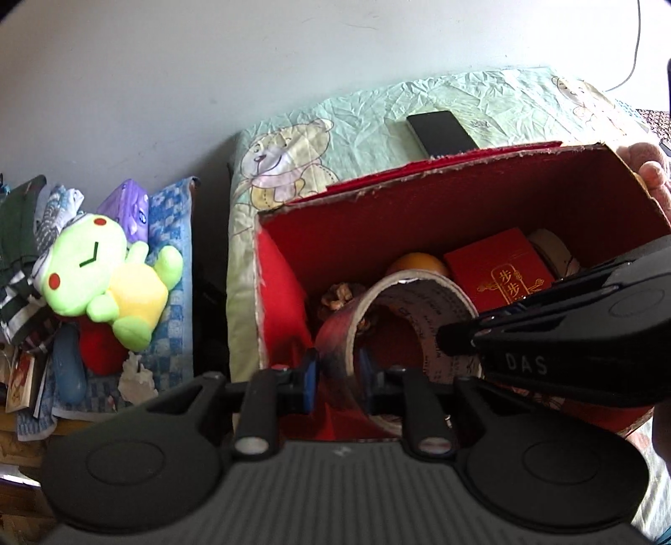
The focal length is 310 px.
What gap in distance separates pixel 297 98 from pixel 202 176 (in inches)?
10.06

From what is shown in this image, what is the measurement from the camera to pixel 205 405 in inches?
2.85

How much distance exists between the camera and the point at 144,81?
37.4cm

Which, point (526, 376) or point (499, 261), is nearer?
point (526, 376)

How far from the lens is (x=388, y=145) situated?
1.330 feet

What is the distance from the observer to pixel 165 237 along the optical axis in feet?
1.338

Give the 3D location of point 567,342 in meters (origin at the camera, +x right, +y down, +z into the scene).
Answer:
(0.055, 0.016, 0.062)

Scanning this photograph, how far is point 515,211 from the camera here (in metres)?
0.236

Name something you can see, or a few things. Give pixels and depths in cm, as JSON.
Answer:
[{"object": "green plush", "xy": [105, 272], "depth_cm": 27.6}]

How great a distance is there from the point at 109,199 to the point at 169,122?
0.588ft

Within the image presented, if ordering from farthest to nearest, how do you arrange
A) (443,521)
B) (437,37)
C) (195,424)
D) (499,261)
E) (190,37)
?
(437,37) → (190,37) → (499,261) → (195,424) → (443,521)

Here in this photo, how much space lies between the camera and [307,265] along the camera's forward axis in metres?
0.251

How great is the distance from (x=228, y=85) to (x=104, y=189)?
1.195 ft

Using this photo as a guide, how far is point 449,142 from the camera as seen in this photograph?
0.375m

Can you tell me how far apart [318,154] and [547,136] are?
13.90 inches

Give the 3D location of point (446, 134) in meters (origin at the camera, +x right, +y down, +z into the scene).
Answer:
(0.140, -0.200, 0.385)

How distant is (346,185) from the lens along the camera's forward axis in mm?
196

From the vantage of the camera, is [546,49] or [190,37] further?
[546,49]
